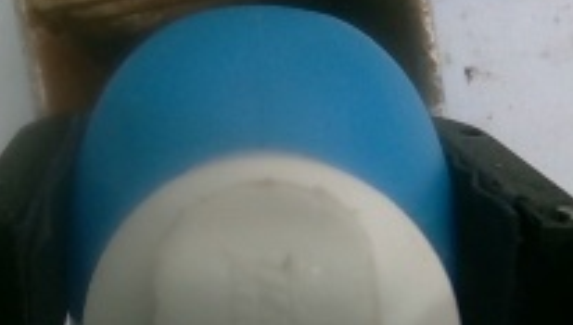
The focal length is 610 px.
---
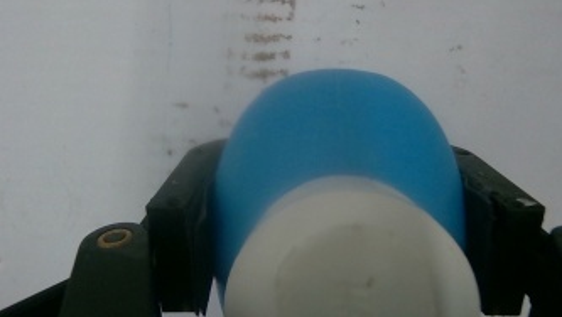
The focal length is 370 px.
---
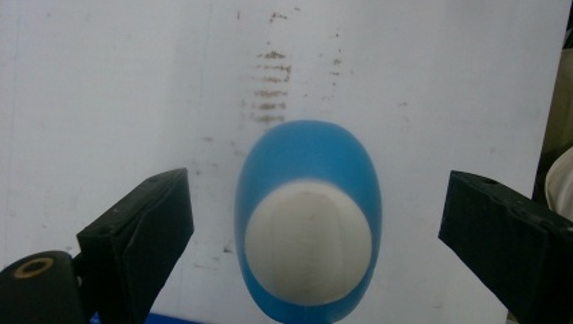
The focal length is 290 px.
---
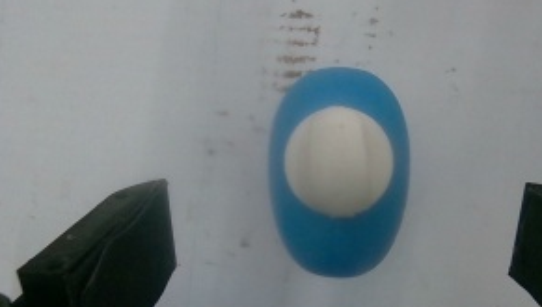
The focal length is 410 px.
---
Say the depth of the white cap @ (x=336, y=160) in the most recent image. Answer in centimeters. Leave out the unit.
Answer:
11.6
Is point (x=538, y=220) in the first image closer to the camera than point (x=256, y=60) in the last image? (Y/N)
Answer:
Y.
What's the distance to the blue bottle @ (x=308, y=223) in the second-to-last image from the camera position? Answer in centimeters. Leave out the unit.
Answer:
6.8
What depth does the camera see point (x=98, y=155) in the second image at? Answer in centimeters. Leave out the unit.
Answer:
24.6
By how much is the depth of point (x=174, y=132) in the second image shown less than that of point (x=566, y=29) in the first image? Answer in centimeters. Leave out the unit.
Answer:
9.5
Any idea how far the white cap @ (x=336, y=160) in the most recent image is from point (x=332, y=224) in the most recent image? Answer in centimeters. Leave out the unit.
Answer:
2.5
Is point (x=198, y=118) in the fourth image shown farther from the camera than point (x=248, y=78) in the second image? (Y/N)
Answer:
Y.
